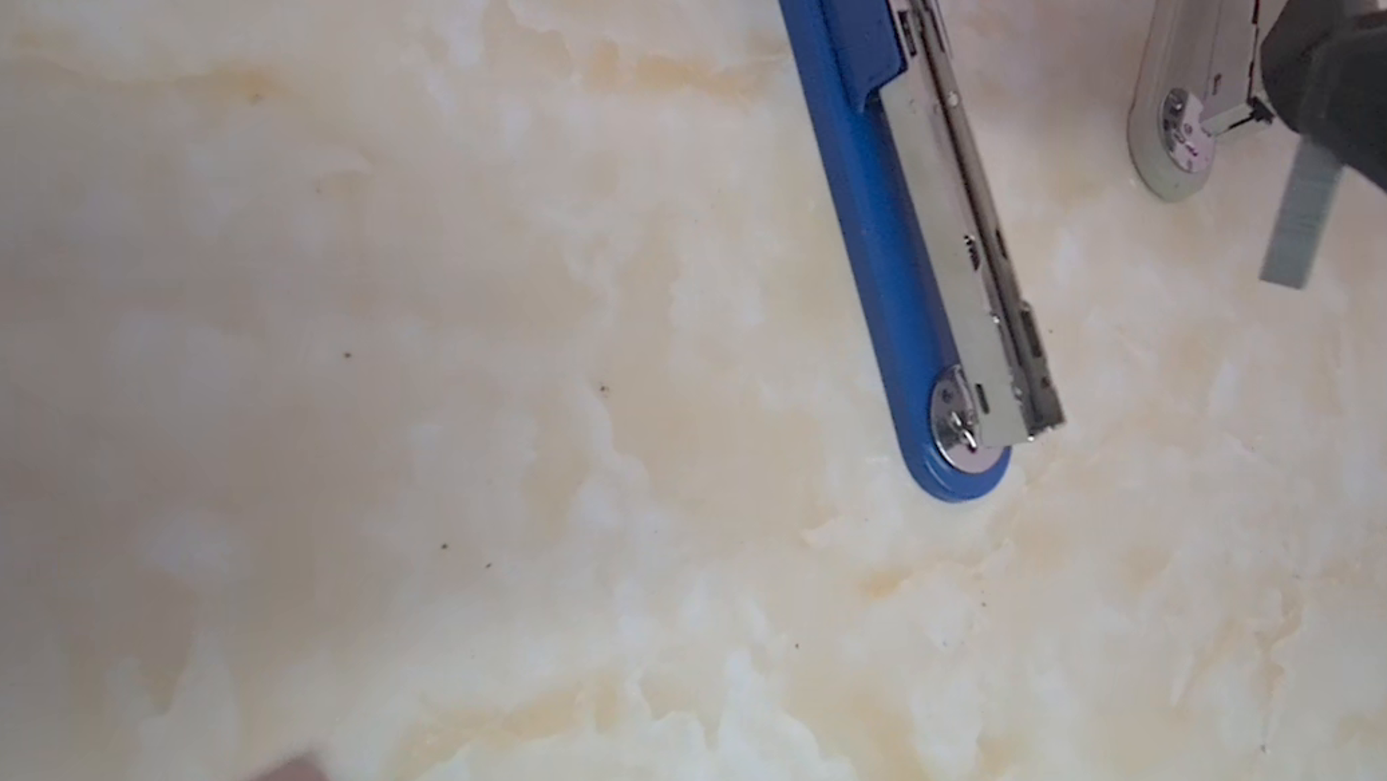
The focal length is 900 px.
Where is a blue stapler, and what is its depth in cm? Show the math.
Position in the image: (960, 354)
Edges: (794, 54), (939, 15)
Apparent span = sqrt((939 - 794)**2 + (54 - 15)**2) = 150 px
Real span ~ 3.9 cm
Depth = focal length * real span / apparent span = 900 * 3.9 / 150 = 23.4 cm
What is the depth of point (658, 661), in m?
0.207
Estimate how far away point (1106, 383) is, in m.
0.293
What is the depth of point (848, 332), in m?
0.245
